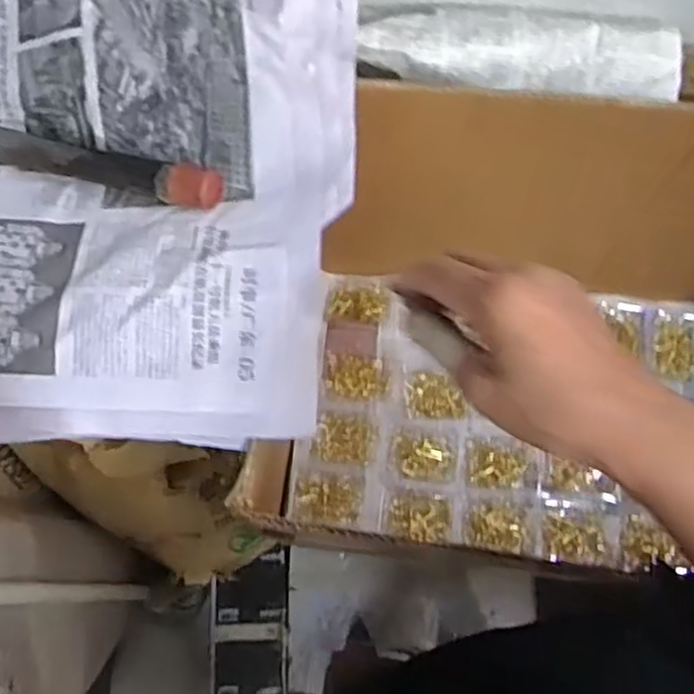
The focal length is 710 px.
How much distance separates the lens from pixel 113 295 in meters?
0.460

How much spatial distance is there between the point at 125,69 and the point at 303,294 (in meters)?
0.209

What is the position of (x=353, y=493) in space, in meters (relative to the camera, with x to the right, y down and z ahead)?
(0.007, 0.157, 0.769)

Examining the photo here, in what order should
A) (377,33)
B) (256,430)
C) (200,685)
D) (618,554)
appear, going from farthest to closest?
(200,685)
(618,554)
(377,33)
(256,430)

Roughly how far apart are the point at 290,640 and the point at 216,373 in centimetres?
79.4

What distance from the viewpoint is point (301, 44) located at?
466mm

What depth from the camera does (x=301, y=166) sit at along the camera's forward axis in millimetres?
472

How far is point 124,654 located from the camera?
3.500ft

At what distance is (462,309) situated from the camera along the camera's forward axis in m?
0.316

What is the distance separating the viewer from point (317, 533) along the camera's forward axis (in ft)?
1.443

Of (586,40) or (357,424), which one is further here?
(357,424)

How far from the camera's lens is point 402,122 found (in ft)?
1.927

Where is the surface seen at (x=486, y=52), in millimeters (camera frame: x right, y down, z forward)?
(113, -240, 582)

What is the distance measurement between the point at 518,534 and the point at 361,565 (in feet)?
1.360

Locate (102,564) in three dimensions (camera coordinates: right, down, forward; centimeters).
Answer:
(-31.5, 28.0, 92.1)

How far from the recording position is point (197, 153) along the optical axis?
48.9 centimetres

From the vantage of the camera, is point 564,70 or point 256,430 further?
point 564,70

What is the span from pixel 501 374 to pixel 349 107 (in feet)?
0.819

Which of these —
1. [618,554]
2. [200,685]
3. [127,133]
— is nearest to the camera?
[127,133]

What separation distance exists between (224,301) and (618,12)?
0.454 metres

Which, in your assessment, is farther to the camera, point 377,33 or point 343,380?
point 343,380

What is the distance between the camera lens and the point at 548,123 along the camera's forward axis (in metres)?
0.579

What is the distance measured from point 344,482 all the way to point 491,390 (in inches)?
19.15
